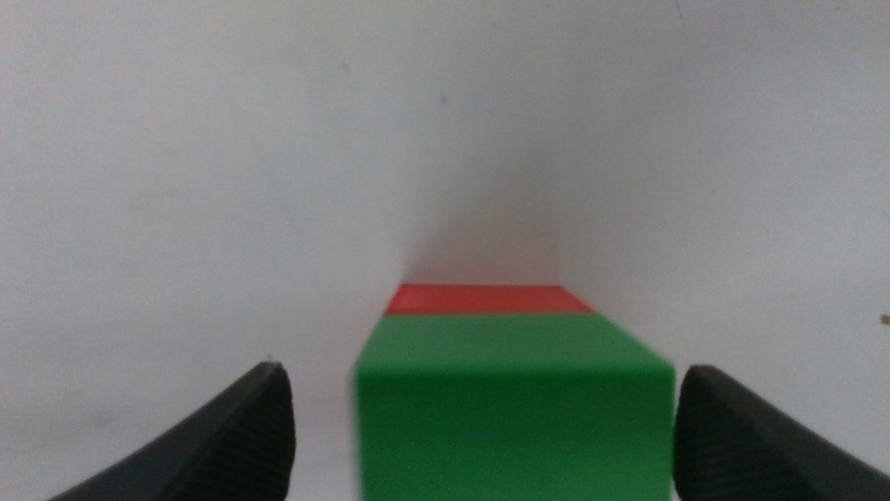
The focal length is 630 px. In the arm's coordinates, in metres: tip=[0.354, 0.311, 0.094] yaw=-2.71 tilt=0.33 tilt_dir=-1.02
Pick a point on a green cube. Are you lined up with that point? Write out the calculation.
Green cube: at (515, 416)
Spot straight below the gripper: (480, 417)
Gap right in the image ≈ 0.006 m
Gap up in the image ≈ 0.003 m
Image right, in the arm's axes = (cos(yaw), sin(yaw)) = (cos(-2.71), sin(-2.71)) = (-0.908, -0.418)
Image up, in the arm's axes = (-sin(yaw), cos(yaw)) = (0.418, -0.908)
Move = gap right × image right + gap up × image up = 0.006 × (-0.908, -0.418) + 0.003 × (0.418, -0.908) = (-0.004, -0.005) m
Target = tip + move = (0.354, 0.311) + (-0.004, -0.005) = (0.350, 0.306) m
Length of the move = √((-0.004)² + (-0.005)²) = 0.006 m
Lined up (within 0.02 m)? 0.006 < 0.02, so yes
